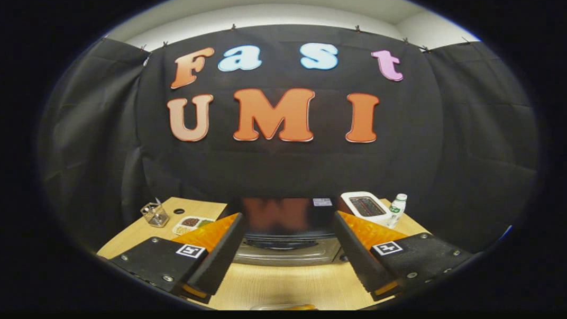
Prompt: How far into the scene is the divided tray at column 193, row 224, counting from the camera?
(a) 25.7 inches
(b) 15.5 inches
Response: a

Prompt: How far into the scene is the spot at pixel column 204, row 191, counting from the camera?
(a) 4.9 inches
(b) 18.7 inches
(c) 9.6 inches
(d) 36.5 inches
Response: d

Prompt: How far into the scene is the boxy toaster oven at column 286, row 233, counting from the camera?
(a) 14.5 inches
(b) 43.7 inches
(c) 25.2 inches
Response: a

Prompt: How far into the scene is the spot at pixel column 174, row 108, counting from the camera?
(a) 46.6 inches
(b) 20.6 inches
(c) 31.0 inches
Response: c

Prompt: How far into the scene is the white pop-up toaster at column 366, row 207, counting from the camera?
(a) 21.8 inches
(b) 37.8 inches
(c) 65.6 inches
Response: a

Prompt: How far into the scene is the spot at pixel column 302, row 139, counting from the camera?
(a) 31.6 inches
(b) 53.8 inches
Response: a

